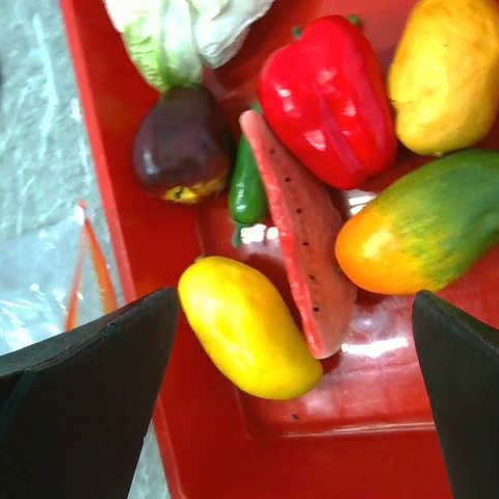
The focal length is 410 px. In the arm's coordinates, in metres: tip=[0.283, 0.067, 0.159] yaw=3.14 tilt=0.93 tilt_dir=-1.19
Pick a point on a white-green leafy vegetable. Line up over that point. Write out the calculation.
White-green leafy vegetable: pixel (172, 36)
Where the gripper would land: (371, 274)
Offset right in the image ≈ -0.132 m
Offset up in the image ≈ 0.154 m
Image right, in the arm's axes = (cos(yaw), sin(yaw)) = (cos(3.14), sin(3.14)) = (-1.000, 0.002)
Image up, in the arm's axes = (-sin(yaw), cos(yaw)) = (-0.002, -1.000)
Move = offset right * image right + offset up * image up = -0.132 * (-1.000, 0.002) + 0.154 * (-0.002, -1.000) = (0.132, -0.154) m
New position = tip + move = (0.283, 0.067) + (0.132, -0.154) = (0.415, -0.087) m
Distance to move = sqrt(0.132^2 + (-0.154)^2) = 0.203 m
Lined up before moving (within 0.02 m)? 0.203 >= 0.02, so no
